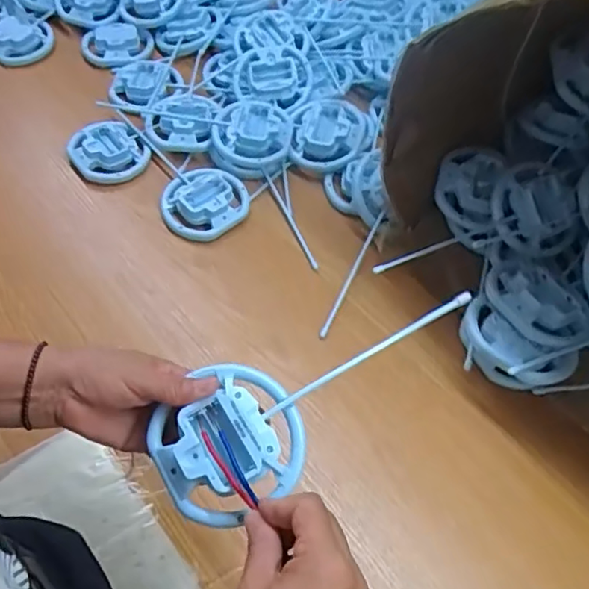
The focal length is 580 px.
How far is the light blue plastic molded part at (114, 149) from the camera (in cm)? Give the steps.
Endpoints: (66, 153), (151, 153)
Real span ≈ 11.0 cm
Apparent span = 151 - 66 = 85 px
Depth = focal length * real span / apparent span = 580 * 11.0 / 85 = 75.1 cm
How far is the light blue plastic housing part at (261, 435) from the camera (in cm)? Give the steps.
Endpoints: (458, 295), (238, 524)
Real span ≈ 21.8 cm
Apparent span = sqrt((458 - 238)^2 + (524 - 295)^2) = 318 px
Depth = focal length * real span / apparent span = 580 * 21.8 / 318 = 39.8 cm
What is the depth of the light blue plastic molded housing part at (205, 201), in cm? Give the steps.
Endpoints: (160, 205), (250, 205)
Real span ≈ 10.8 cm
Apparent span = 250 - 160 = 90 px
Depth = focal length * real span / apparent span = 580 * 10.8 / 90 = 69.6 cm
